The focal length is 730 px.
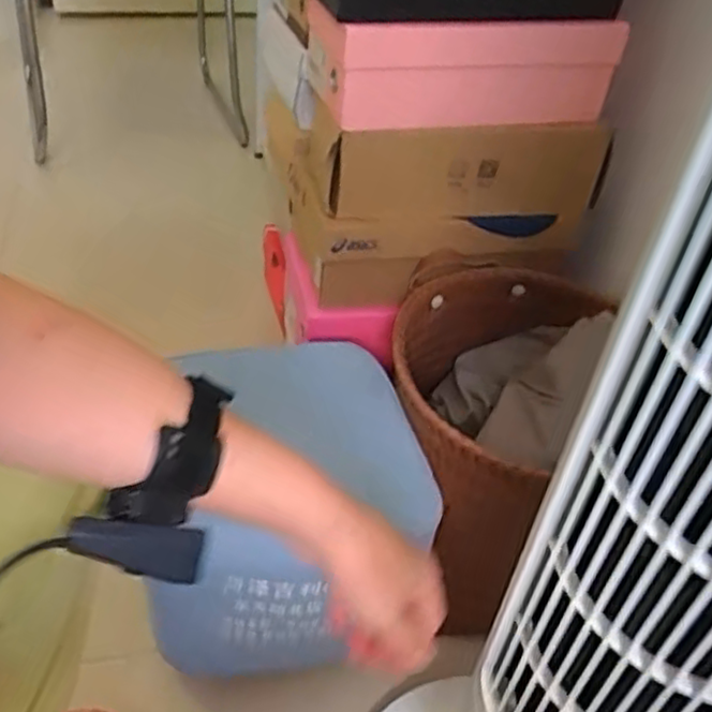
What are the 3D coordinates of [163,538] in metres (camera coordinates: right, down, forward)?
(-0.098, 0.093, 0.364)

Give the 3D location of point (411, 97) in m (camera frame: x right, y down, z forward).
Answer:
(0.056, -0.268, 0.769)

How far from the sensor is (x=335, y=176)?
77.4 centimetres

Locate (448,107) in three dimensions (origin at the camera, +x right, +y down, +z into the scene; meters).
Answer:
(0.097, -0.263, 0.791)

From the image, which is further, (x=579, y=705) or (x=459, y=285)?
(x=459, y=285)

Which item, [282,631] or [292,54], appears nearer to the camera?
[282,631]

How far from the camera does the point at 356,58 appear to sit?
0.72 meters

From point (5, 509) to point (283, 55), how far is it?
84.9 cm

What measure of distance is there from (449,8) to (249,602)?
596 millimetres

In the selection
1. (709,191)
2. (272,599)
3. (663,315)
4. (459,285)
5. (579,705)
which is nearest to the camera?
(709,191)

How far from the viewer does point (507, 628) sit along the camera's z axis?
426 millimetres

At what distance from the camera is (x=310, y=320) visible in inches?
33.76

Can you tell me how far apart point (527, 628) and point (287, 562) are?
0.776 ft

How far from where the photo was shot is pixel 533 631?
1.273ft

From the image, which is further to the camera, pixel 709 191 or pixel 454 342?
pixel 454 342

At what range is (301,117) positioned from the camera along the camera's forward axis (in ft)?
3.16

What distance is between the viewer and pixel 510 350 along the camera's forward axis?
90.6 cm

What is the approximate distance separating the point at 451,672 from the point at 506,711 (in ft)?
1.19

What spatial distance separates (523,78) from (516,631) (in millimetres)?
582

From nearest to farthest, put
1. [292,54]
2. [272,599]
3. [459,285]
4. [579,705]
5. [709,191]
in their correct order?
[709,191]
[579,705]
[272,599]
[459,285]
[292,54]

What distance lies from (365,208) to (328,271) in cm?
8.1

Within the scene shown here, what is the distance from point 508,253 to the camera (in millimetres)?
868

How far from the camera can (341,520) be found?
408 millimetres
